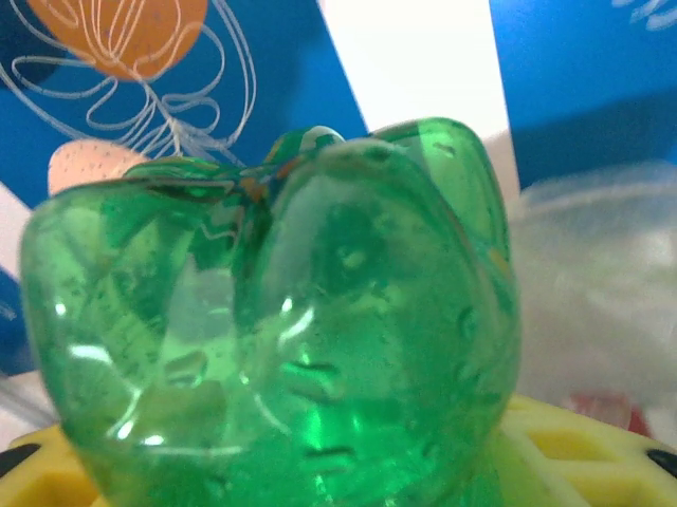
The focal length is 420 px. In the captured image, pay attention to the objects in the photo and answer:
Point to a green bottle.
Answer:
(286, 317)

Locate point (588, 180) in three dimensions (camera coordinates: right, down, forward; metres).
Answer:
(0.188, -0.055, 0.307)

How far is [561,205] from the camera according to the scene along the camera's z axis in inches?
12.14

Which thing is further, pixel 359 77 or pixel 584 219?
pixel 359 77

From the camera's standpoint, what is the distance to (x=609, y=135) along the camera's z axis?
1.244 ft

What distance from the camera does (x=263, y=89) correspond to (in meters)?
0.378

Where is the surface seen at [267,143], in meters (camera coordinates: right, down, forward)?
(-0.069, -0.110, 0.413)

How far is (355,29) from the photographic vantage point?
33.8cm

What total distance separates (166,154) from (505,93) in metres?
0.334

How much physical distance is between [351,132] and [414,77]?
0.075 m

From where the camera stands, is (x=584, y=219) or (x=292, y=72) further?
(x=292, y=72)

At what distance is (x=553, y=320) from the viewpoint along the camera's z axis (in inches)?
14.02

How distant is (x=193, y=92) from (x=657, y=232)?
39.9 centimetres

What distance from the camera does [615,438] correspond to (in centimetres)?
6.6

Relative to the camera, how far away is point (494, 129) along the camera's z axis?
0.385 meters

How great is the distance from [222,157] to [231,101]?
0.062 m

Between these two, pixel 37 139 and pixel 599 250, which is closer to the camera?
pixel 599 250

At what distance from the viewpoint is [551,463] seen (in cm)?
6.0
